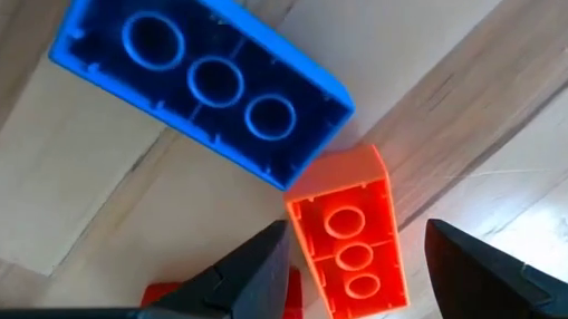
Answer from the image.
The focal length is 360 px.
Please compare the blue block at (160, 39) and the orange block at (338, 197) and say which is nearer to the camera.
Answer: The blue block.
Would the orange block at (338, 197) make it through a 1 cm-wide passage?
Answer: No.
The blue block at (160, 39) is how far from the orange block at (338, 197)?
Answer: 6.5 cm.
